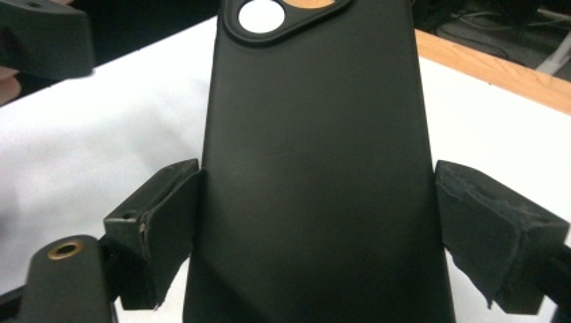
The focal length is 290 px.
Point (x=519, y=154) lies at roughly 26.7 cm from the camera.
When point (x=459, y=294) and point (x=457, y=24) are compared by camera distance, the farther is point (x=457, y=24).
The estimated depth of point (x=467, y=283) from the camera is 20.0 cm.
